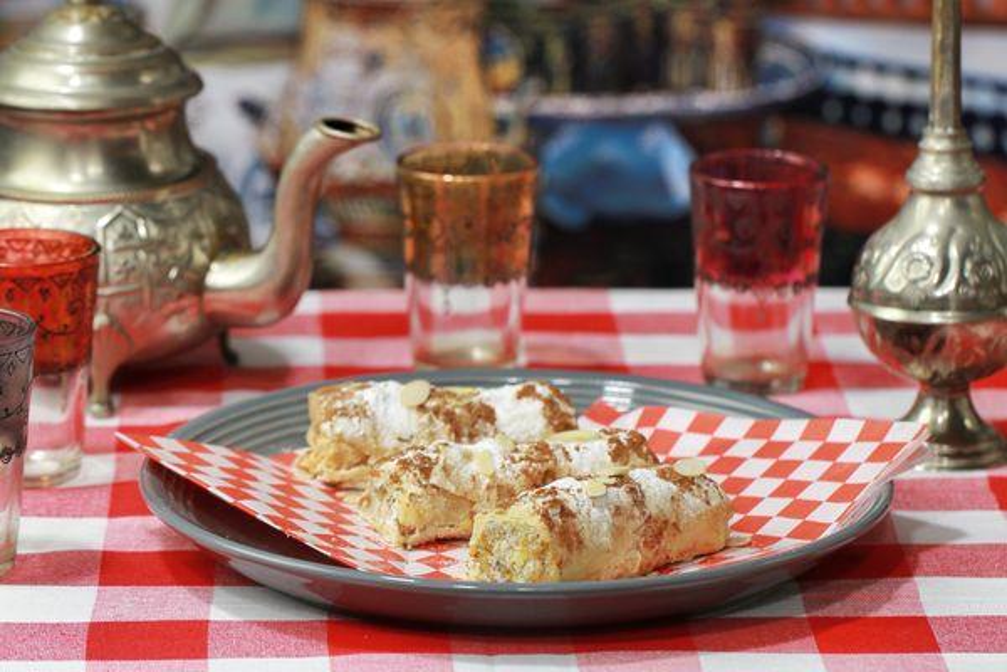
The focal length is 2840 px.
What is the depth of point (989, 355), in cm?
105.8
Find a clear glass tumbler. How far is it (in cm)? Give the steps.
Position in the image: (757, 264)
Opposite edges: (756, 392), (757, 150)
Apparent span = sqrt((757 - 756)**2 + (392 - 150)**2) = 242 px
Actual span ~ 9.9 cm
Distance from the camera = focal length * actual span / apparent span = 2840 * 9.9 / 242 = 116.2 cm
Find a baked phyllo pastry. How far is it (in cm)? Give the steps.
Position in the image: (484, 477)
Opposite edges: (363, 511), (645, 441)
Apparent span = sqrt((645 - 363)**2 + (511 - 441)**2) = 291 px
Actual span ~ 9.9 cm
Distance from the camera = focal length * actual span / apparent span = 2840 * 9.9 / 291 = 96.6 cm
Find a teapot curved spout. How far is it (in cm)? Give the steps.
Position in the image: (287, 239)
Opposite edges: (230, 325), (346, 120)
Apparent span = sqrt((346 - 230)**2 + (325 - 120)**2) = 236 px
Actual span ~ 9.5 cm
Distance from the camera = focal length * actual span / apparent span = 2840 * 9.5 / 236 = 114.3 cm
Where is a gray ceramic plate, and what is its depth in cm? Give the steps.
Position in the image: (467, 597)
Opposite edges: (150, 506), (865, 531)
Apparent span = sqrt((865 - 150)**2 + (531 - 506)**2) = 715 px
Actual span ~ 22.9 cm
Distance from the camera = focal length * actual span / apparent span = 2840 * 22.9 / 715 = 91.0 cm
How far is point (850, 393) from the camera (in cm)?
115.9
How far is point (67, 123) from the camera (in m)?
1.13
